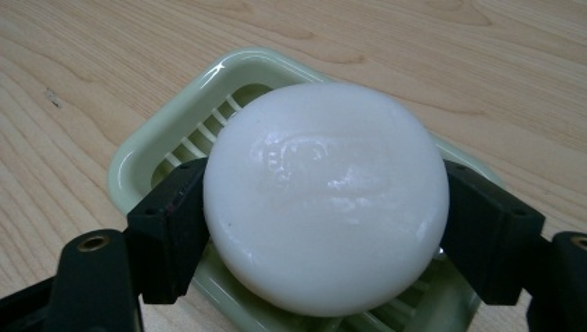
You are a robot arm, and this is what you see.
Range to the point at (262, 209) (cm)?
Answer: 6.7 cm or so.
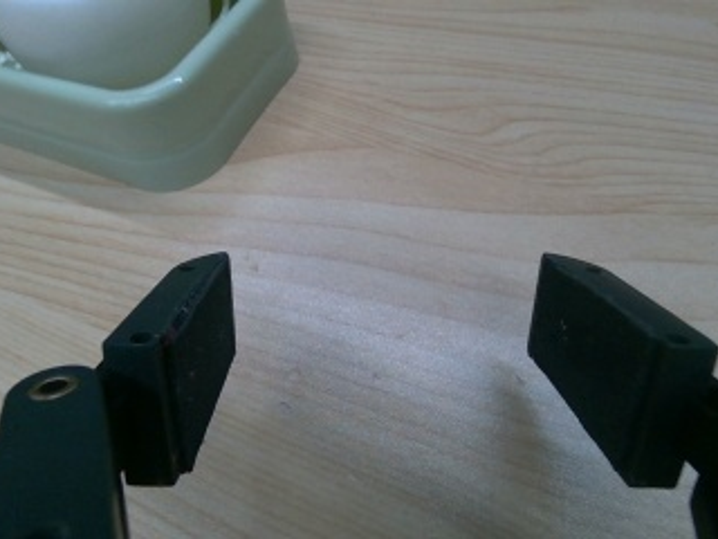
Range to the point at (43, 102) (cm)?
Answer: 13.8 cm or so.
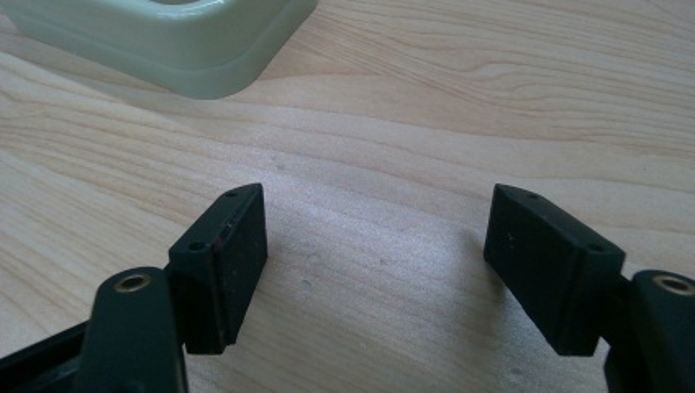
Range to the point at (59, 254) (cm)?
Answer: 10.6 cm or so.
